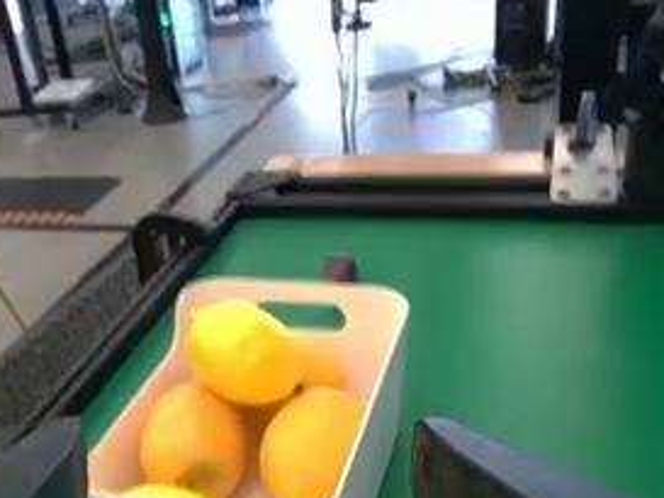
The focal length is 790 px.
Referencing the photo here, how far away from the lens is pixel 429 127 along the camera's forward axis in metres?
3.352

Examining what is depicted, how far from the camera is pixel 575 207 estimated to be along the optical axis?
2.302 ft

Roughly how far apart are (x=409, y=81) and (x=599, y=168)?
10.394 ft

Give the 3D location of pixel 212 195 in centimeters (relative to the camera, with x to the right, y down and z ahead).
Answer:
(-46.1, -20.3, 301.4)

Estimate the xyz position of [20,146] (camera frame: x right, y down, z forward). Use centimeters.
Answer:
(-157.3, -52.7, 384.9)

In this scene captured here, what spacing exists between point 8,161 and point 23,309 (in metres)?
1.574

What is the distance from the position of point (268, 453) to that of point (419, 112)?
10.590 feet

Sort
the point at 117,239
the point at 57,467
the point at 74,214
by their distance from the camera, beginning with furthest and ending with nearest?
the point at 74,214 → the point at 117,239 → the point at 57,467

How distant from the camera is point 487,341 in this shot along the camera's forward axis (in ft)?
1.813

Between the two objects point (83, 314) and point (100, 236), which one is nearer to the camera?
point (83, 314)

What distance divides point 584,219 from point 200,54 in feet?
13.737

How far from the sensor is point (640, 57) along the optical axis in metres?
0.652

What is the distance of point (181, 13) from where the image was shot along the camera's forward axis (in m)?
4.538

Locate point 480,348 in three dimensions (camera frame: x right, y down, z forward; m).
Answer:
(0.095, 0.067, 0.544)

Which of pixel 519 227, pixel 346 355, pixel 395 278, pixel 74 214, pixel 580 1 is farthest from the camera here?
pixel 74 214

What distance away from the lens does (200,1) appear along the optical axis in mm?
4738

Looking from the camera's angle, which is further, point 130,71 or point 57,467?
point 130,71

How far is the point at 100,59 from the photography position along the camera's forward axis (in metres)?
4.672

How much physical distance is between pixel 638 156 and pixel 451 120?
9.014 ft

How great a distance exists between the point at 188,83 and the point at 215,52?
51.0 cm

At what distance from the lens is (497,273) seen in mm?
635

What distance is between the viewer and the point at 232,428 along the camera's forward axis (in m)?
0.404
